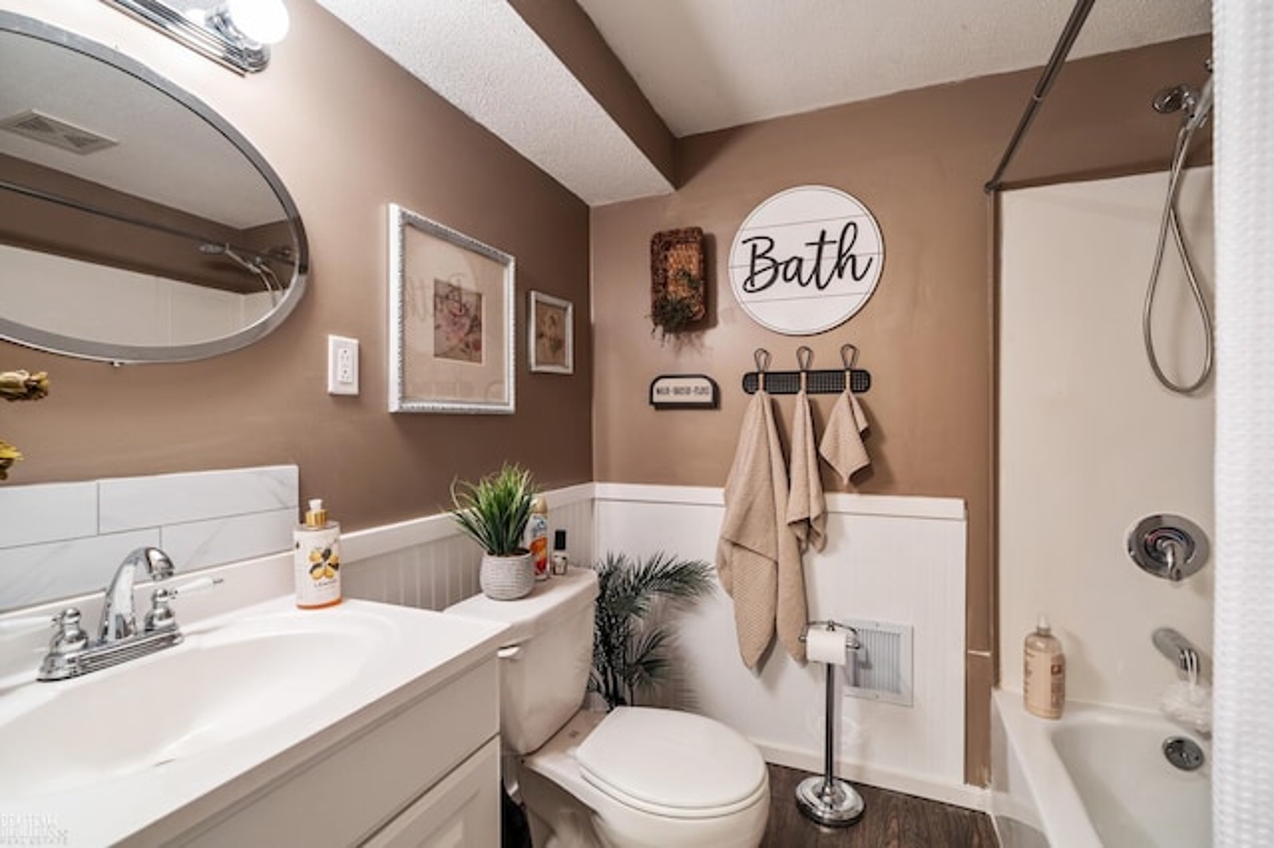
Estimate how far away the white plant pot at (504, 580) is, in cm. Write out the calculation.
Edges: (479, 577), (535, 577)
Actual size ≈ 12.9 cm
Apparent size = 535 - 479 = 56 px
Focal length ≈ 560 px
Depth = focal length * actual size / apparent size = 560 * 12.9 / 56 = 129.0 cm
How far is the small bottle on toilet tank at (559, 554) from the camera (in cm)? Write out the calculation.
Edges: (559, 528), (559, 575)
Actual size ≈ 12.7 cm
Apparent size = 575 - 528 = 47 px
Depth = focal length * actual size / apparent size = 560 * 12.7 / 47 = 151.3 cm
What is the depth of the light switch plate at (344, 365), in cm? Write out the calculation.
Edges: (343, 336), (343, 395)
Actual size ≈ 12.8 cm
Apparent size = 395 - 336 = 59 px
Depth = focal length * actual size / apparent size = 560 * 12.8 / 59 = 121.5 cm
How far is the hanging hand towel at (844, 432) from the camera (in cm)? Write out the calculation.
Edges: (845, 390), (849, 485)
Actual size ≈ 31.1 cm
Apparent size = sqrt((849 - 845)^2 + (485 - 390)^2) = 95 px
Depth = focal length * actual size / apparent size = 560 * 31.1 / 95 = 183.3 cm
